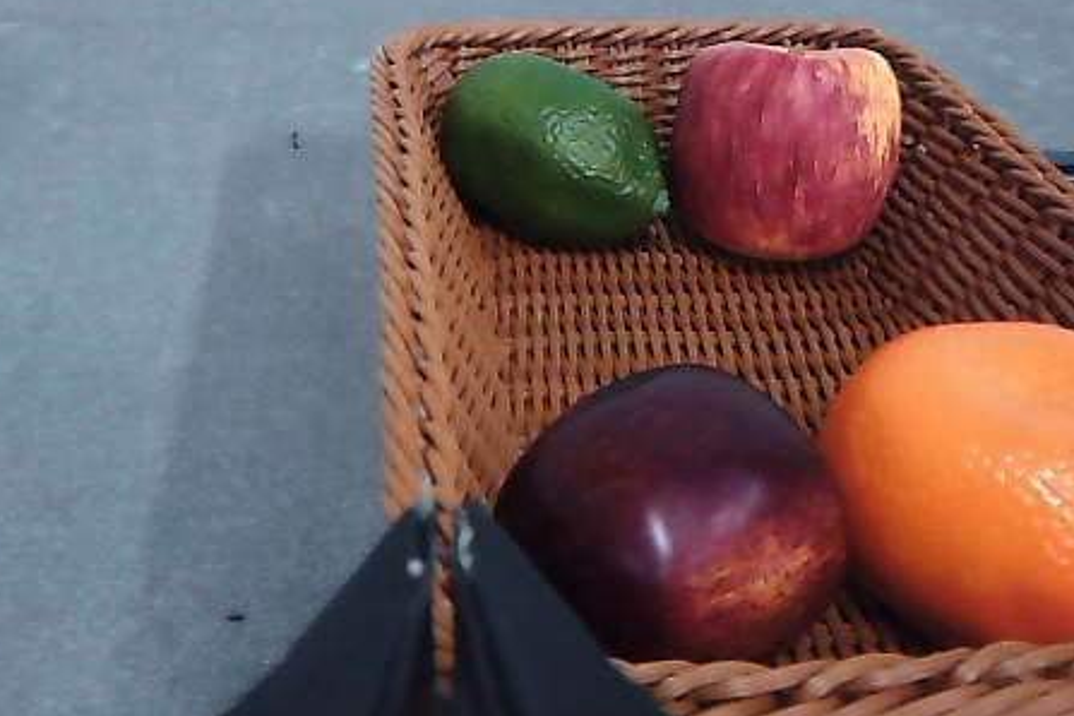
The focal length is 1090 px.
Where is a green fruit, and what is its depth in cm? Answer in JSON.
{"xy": [551, 145], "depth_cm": 34.8}
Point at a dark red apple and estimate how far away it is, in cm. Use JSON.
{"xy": [678, 508], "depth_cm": 19.8}
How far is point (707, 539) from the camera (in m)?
0.196
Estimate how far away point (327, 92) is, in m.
0.510
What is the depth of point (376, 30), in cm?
57.7
